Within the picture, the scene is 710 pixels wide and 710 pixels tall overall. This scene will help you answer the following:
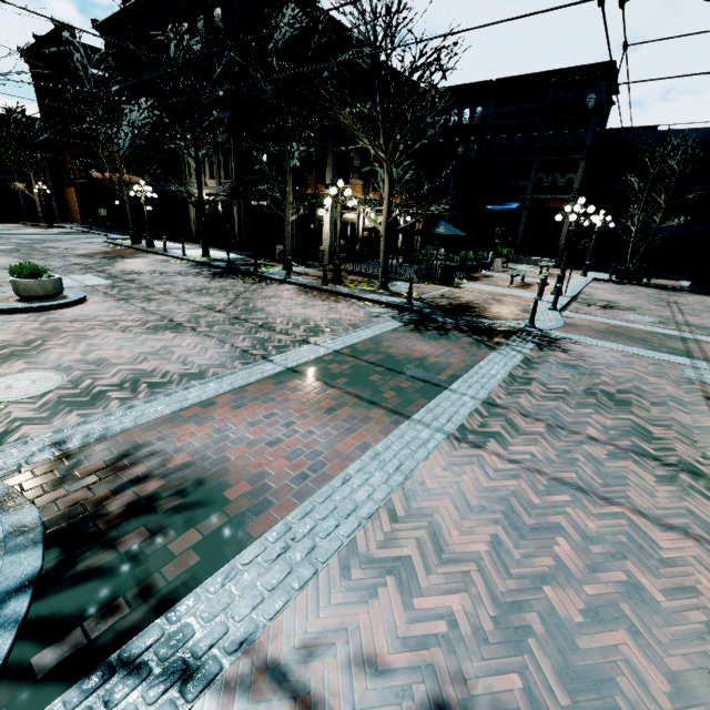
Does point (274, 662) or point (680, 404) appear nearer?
point (274, 662)

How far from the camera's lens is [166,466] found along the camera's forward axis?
12.6ft

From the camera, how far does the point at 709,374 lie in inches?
294

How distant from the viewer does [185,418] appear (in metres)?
4.72

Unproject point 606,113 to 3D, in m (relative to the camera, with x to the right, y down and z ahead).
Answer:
(19.10, -18.34, 26.98)

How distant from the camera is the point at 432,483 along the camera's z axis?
3861 millimetres

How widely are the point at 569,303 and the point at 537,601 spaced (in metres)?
13.8

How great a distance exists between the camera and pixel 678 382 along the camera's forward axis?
700 centimetres

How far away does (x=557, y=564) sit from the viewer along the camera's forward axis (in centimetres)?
302

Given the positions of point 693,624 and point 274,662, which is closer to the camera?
point 274,662

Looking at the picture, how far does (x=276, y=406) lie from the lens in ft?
16.9

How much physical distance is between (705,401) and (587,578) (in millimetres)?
5518

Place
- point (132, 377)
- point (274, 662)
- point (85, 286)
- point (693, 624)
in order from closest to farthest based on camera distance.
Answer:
1. point (274, 662)
2. point (693, 624)
3. point (132, 377)
4. point (85, 286)

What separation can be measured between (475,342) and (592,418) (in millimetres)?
3469

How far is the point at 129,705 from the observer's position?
2.00 metres

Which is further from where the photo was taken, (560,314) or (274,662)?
(560,314)

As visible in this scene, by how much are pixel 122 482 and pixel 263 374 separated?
9.31 feet

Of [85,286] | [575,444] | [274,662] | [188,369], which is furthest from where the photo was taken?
[85,286]

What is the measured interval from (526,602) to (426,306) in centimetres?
926

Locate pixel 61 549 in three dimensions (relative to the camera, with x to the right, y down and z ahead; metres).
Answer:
(-2.36, 1.57, 2.86)

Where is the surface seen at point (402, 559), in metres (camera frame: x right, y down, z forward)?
(0.39, 1.71, 2.97)

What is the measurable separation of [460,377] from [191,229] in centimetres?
2467

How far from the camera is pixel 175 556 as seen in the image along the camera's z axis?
2863 millimetres
